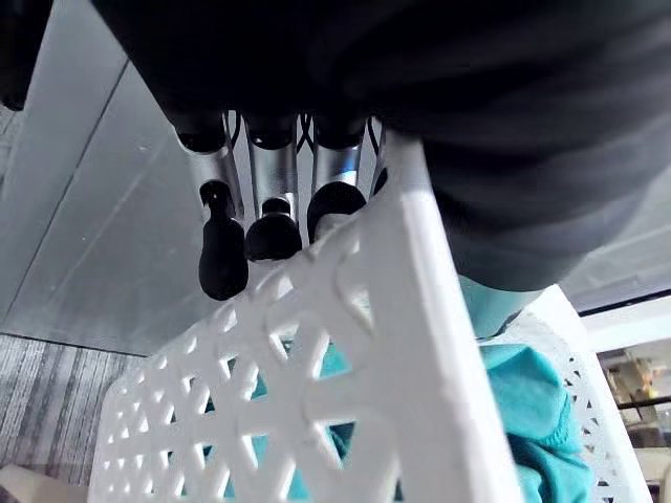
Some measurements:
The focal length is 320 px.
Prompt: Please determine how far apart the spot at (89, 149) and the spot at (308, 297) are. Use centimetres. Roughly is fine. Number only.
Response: 21

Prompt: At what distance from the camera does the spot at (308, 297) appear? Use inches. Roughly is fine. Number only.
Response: 3

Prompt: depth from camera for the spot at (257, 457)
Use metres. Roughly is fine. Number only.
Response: 0.08

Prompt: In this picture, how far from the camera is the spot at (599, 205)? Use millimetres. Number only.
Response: 66

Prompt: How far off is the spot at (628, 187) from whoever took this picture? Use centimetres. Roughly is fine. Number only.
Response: 6

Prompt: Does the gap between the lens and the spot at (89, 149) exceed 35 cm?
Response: No

